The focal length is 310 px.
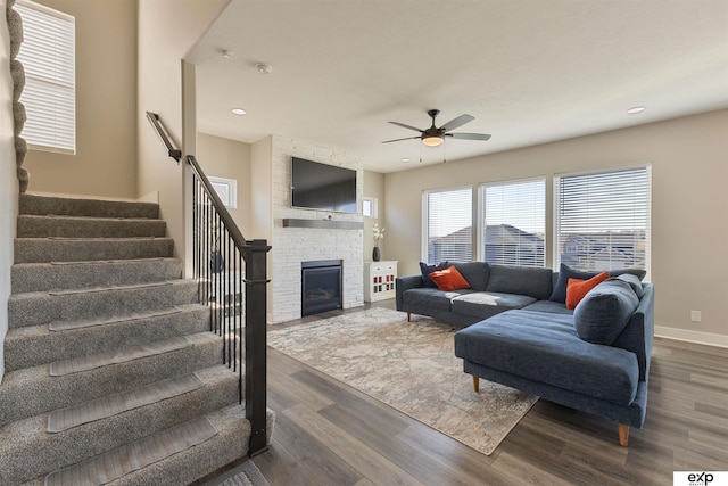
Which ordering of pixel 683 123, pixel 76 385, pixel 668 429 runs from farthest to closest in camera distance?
pixel 683 123
pixel 668 429
pixel 76 385

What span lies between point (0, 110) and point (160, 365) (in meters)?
1.62

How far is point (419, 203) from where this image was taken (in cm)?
683

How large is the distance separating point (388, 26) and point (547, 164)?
12.8 feet

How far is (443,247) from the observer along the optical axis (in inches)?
255

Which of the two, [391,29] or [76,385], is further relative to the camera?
[391,29]

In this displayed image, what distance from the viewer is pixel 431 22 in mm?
2256

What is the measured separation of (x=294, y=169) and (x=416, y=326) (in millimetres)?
3076

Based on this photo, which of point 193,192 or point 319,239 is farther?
point 319,239

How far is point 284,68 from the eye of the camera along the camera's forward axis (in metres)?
2.93

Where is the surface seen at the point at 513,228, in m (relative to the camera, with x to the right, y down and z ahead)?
(2.64, -0.26, 5.45)

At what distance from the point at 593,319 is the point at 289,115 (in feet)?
12.7

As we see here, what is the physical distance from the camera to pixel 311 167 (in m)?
5.16

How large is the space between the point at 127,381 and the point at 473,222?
18.1 ft

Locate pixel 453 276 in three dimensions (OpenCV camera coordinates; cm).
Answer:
(140, 52, 484)

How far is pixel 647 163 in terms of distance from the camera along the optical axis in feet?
13.6

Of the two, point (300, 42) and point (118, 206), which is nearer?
point (300, 42)

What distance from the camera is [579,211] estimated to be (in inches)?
186

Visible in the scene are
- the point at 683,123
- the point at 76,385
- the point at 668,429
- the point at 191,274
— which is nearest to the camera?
the point at 76,385

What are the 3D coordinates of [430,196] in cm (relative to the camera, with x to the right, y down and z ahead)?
(144, -101, 671)

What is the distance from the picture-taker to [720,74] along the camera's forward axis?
9.58 ft

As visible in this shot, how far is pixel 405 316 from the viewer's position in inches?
198

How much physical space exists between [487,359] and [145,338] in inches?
96.8
